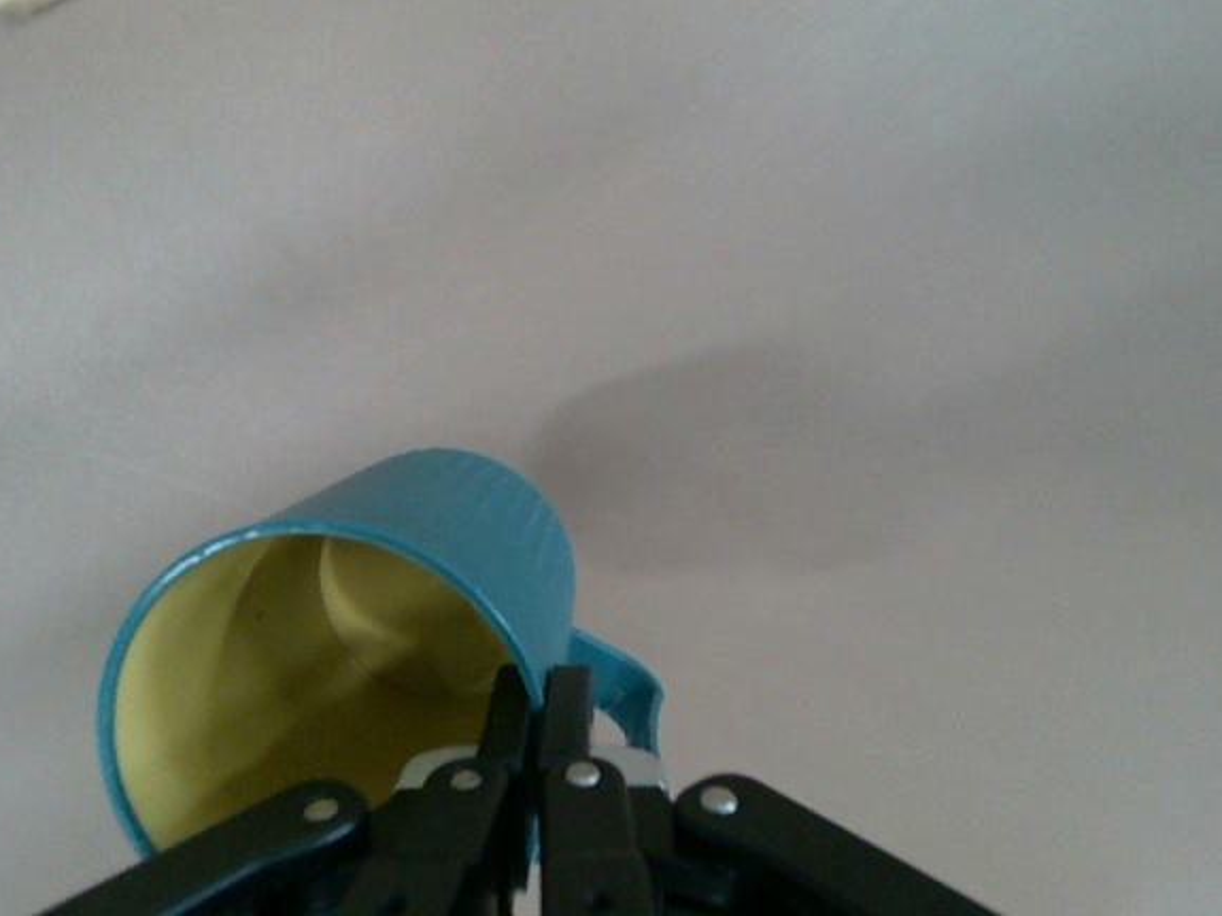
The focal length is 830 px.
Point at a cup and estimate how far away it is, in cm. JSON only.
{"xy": [330, 640], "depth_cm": 22.0}
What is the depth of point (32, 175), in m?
0.325
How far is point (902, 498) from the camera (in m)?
0.314
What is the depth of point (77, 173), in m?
0.323
